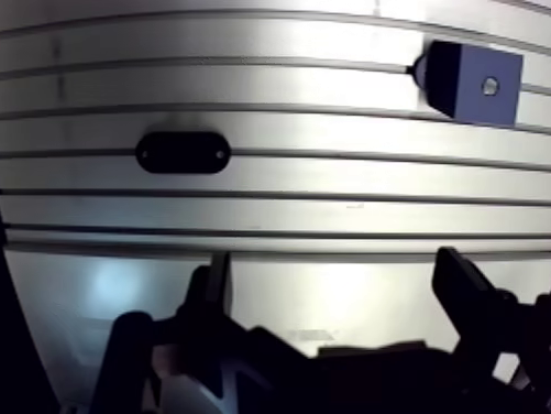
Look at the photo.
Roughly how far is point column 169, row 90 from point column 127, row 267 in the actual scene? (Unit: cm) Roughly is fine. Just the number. 22
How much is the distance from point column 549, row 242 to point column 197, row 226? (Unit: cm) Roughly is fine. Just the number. 49
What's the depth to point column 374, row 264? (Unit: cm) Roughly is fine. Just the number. 51
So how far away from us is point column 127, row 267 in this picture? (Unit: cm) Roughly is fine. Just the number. 50
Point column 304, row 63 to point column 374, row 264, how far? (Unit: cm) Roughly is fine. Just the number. 25
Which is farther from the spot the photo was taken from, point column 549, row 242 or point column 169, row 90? point column 549, row 242
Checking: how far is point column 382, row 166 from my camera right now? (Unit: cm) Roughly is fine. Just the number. 47
